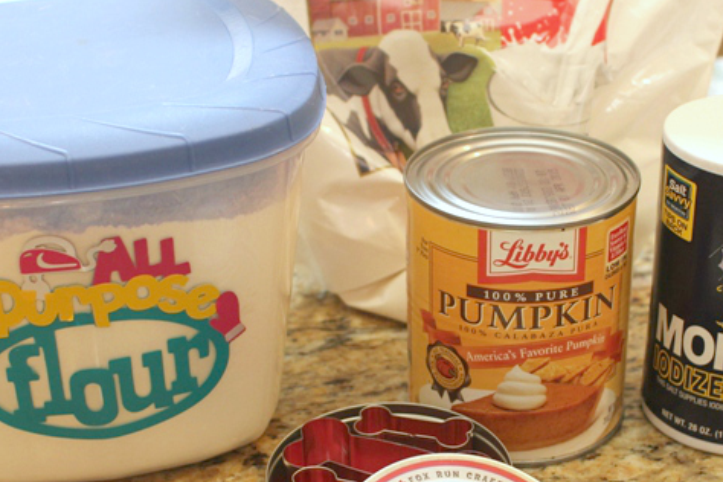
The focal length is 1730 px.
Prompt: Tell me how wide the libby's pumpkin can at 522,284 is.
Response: 9.1 cm

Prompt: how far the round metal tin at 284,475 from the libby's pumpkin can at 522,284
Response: 12.7 cm

